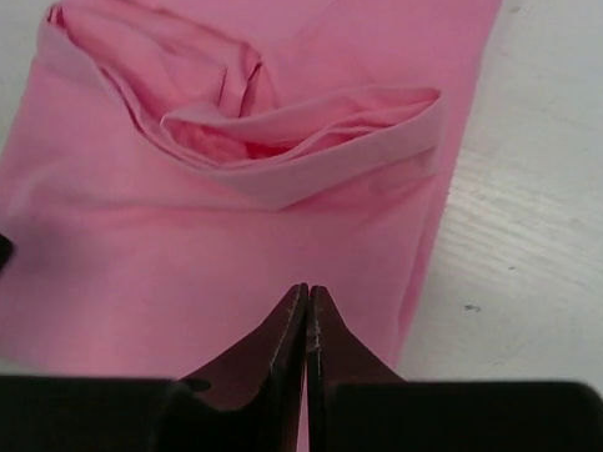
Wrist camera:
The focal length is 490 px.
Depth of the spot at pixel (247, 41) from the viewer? 0.258 m
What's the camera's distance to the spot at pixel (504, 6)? 0.242 m
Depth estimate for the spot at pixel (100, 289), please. 0.269 m
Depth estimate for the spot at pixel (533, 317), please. 0.239 m
